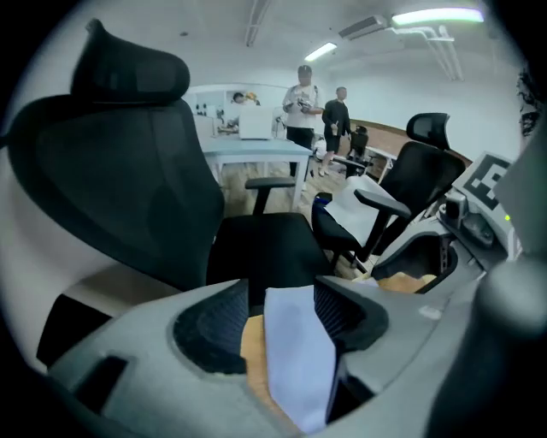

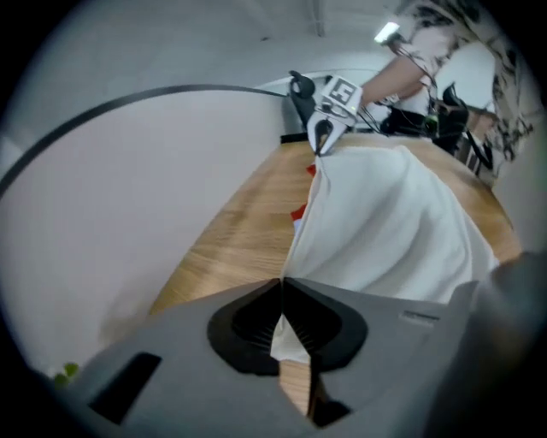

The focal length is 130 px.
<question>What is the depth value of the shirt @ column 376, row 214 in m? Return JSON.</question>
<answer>{"value_m": 0.15}</answer>
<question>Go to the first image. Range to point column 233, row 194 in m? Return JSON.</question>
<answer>{"value_m": 1.85}</answer>
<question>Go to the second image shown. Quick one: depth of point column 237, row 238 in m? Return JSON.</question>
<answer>{"value_m": 0.19}</answer>
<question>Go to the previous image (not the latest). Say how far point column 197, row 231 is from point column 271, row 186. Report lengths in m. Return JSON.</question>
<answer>{"value_m": 0.41}</answer>
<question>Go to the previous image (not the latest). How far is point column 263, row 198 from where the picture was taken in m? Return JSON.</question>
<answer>{"value_m": 0.69}</answer>
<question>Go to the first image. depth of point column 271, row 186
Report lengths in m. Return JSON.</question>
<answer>{"value_m": 0.63}</answer>
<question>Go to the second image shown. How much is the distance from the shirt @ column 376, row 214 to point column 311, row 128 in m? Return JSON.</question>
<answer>{"value_m": 0.28}</answer>
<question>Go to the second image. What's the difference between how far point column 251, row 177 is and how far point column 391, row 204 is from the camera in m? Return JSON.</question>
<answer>{"value_m": 0.19}</answer>
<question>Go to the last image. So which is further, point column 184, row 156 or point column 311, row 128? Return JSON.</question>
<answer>{"value": "point column 311, row 128"}</answer>
